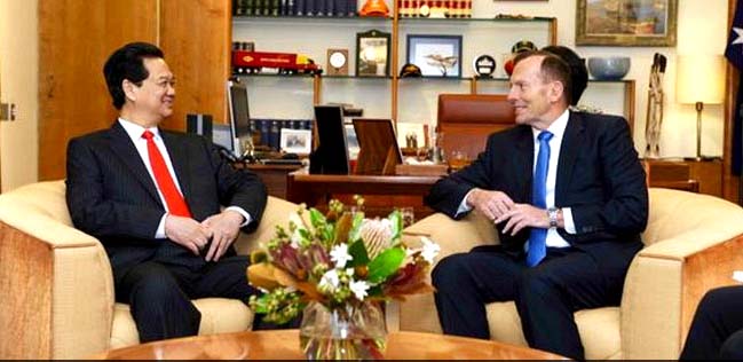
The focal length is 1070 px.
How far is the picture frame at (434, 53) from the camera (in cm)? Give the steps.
Endpoints: (406, 55), (461, 55)
True span ≈ 38.6 cm
Span in the image = 461 - 406 = 55 px
Distance = focal length × true span / span in the image = 1070 × 38.6 / 55 = 750.9 cm
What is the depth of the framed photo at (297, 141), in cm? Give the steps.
Endpoints: (279, 142), (311, 141)
True span ≈ 22.0 cm
Span in the image = √((311 - 279)² + (142 - 141)²) = 32 px
Distance = focal length × true span / span in the image = 1070 × 22.0 / 32 = 735.6 cm
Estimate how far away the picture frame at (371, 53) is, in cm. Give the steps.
Endpoints: (373, 29), (373, 76)
True span ≈ 32.4 cm
Span in the image = 76 - 29 = 47 px
Distance = focal length × true span / span in the image = 1070 × 32.4 / 47 = 737.6 cm
